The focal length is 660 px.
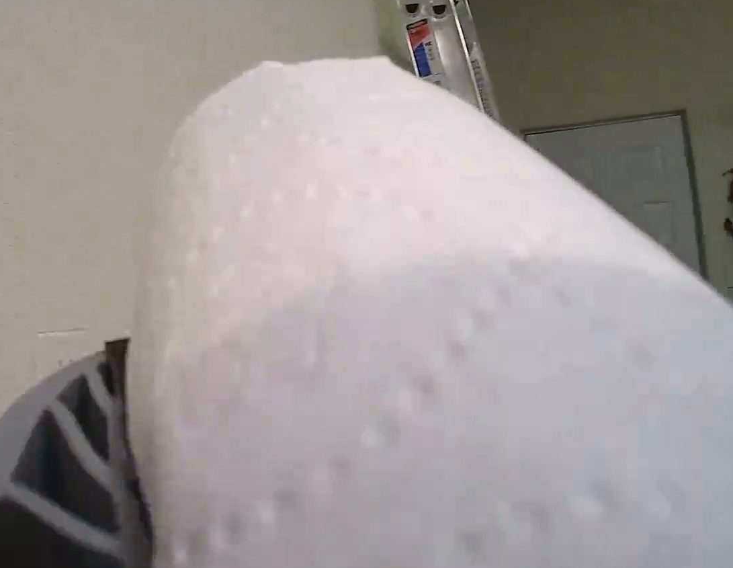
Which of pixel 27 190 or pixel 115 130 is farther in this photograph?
pixel 115 130

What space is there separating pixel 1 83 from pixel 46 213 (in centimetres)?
12.8

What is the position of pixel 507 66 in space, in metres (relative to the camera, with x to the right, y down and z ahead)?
(0.854, -1.243, 3.864)

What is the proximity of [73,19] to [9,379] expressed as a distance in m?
0.368

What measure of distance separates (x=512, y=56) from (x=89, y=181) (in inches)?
142.92

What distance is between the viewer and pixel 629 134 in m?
3.724

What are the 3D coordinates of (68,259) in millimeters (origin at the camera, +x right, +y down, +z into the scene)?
(-281, -17, 594)

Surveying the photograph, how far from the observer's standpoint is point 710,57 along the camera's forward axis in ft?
11.600

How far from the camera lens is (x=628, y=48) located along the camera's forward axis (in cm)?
365.7

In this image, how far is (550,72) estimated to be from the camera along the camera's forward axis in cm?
380.0

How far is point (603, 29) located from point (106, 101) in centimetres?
364.1

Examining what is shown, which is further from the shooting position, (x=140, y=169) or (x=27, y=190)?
(x=140, y=169)

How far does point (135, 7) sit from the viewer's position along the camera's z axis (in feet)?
2.303

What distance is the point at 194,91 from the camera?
82.3 centimetres

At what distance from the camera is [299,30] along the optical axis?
3.878 ft

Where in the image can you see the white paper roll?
(417,360)

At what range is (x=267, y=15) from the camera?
1.057m
